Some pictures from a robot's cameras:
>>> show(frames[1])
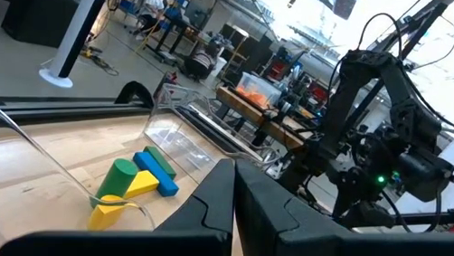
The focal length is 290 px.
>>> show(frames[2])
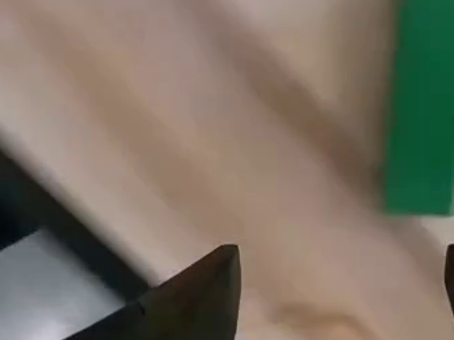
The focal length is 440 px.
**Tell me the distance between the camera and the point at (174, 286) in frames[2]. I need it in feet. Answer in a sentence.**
The camera is separated from the point at (174, 286) in frames[2] by 0.3 ft.

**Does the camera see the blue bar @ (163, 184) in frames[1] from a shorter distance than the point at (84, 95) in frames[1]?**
Yes.

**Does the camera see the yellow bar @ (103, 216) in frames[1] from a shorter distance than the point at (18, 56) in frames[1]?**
Yes.

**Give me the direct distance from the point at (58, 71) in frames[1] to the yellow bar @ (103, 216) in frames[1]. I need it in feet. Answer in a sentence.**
The point at (58, 71) in frames[1] and the yellow bar @ (103, 216) in frames[1] are 9.1 ft apart.

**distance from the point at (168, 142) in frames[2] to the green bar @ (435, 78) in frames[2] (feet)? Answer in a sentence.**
The 3D distance between the point at (168, 142) in frames[2] and the green bar @ (435, 78) in frames[2] comes to 0.3 ft.

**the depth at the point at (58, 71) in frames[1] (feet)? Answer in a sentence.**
The photo places the point at (58, 71) in frames[1] at a depth of 8.5 ft.

